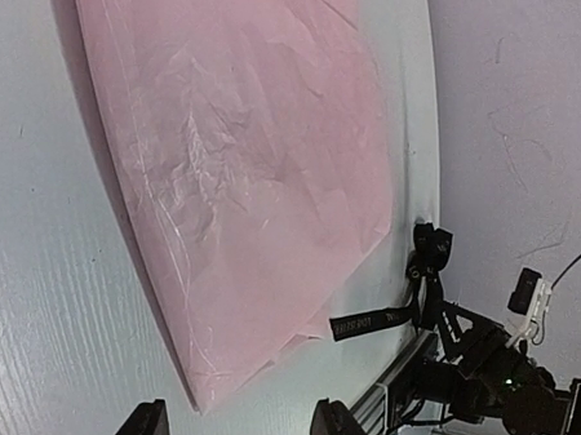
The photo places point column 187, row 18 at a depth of 7 inches.
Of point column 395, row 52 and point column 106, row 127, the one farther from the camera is point column 395, row 52.
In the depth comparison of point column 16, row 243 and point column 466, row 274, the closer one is point column 16, row 243.
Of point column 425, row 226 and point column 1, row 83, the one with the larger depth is point column 425, row 226.
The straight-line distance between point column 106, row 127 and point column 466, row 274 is 28 inches.
